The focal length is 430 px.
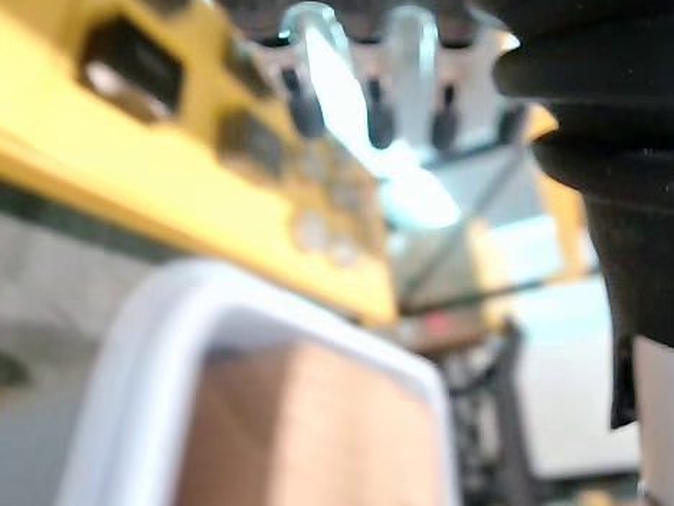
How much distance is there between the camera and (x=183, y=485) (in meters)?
0.197

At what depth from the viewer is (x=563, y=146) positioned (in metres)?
0.058

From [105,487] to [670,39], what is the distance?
0.185 metres

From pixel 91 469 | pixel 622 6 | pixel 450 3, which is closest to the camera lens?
pixel 622 6

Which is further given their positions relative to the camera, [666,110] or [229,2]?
[229,2]

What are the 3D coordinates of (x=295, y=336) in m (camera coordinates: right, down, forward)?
(-0.023, 0.049, 0.265)

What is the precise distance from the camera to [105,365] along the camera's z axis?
0.174 metres

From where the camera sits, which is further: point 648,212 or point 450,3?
point 450,3

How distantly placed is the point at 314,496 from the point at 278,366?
0.063m

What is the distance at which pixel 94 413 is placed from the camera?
0.166 m

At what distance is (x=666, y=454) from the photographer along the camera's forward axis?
75 millimetres

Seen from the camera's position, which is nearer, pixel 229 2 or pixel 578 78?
pixel 578 78

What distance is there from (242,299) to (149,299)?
0.042 metres

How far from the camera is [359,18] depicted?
0.290 feet

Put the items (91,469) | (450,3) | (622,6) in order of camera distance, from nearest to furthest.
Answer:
1. (622,6)
2. (450,3)
3. (91,469)

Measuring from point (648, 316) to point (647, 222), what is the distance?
0.017m

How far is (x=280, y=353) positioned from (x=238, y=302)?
34mm

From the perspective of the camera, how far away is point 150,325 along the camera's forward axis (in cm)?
18.2

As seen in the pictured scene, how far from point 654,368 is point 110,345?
17.7 centimetres

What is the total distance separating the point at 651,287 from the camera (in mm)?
62

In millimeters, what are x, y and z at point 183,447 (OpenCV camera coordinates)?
(-65, 84, 204)

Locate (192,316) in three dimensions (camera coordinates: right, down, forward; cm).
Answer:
(-6.0, 2.6, 19.4)

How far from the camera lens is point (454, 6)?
3.29 inches
